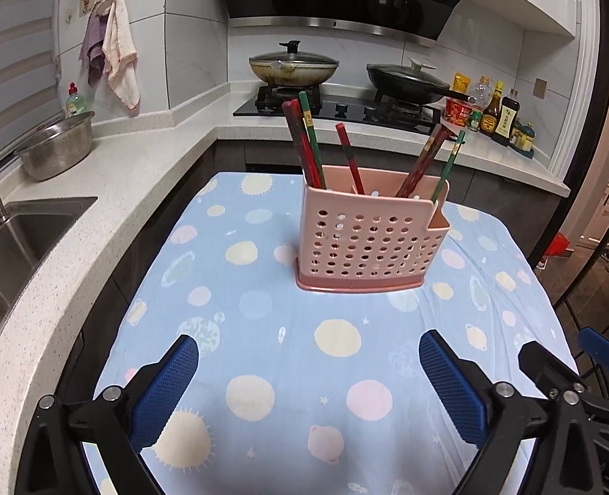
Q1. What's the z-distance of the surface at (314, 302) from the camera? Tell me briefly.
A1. Approximately 13.3 inches.

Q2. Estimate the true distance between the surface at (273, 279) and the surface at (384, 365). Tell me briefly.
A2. Roughly 7.0 inches in a straight line.

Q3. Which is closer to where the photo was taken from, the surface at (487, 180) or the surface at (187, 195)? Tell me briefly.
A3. Going with the surface at (187, 195).

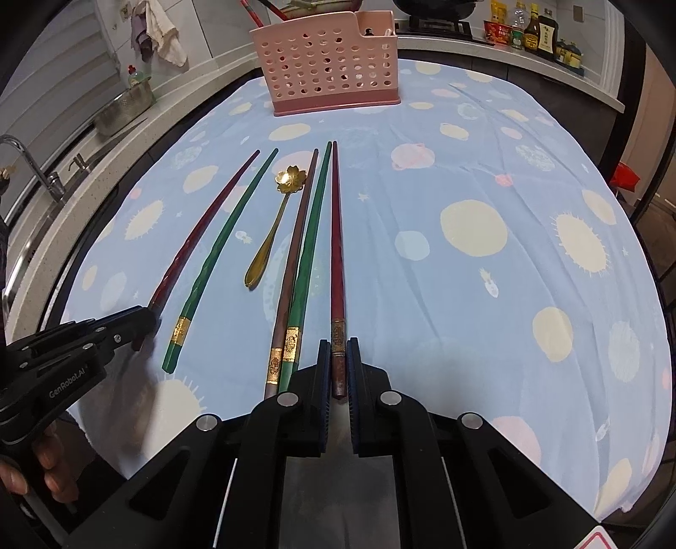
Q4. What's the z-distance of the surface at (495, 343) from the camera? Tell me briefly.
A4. Approximately 4.8 inches.

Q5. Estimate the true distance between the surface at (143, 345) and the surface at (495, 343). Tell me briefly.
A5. Roughly 9.3 inches in a straight line.

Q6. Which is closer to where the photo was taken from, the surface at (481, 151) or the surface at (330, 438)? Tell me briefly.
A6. Going with the surface at (330, 438).

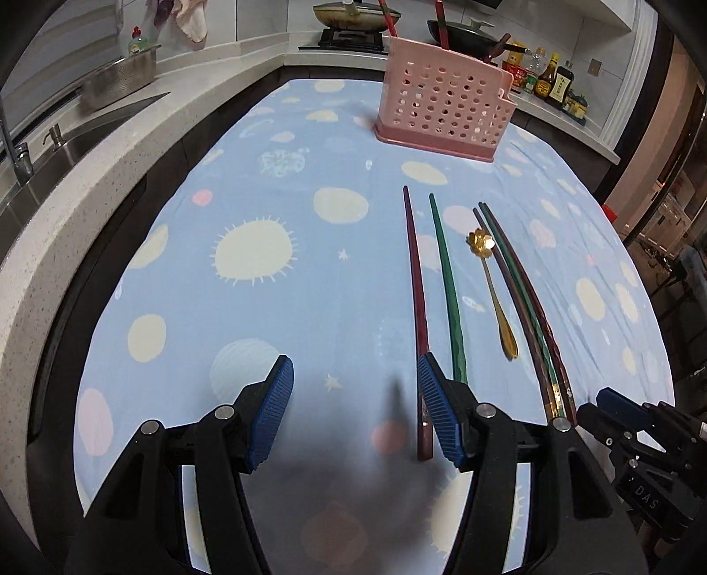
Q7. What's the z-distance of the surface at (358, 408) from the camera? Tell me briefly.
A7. Approximately 5.6 inches.

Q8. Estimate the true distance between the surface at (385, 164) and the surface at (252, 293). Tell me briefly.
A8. Roughly 8.2 inches in a straight line.

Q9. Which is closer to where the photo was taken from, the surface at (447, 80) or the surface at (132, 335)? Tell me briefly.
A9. Going with the surface at (132, 335).

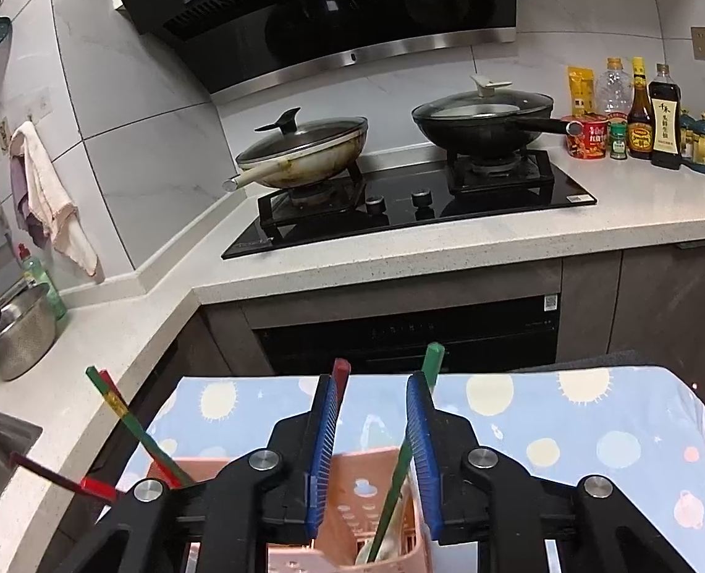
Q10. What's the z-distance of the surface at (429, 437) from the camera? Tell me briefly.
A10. Approximately 3.4 inches.

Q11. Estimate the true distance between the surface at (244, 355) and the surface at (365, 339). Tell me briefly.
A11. Roughly 10.7 inches in a straight line.

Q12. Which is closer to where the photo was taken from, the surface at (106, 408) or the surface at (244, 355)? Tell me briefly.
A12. Going with the surface at (106, 408).

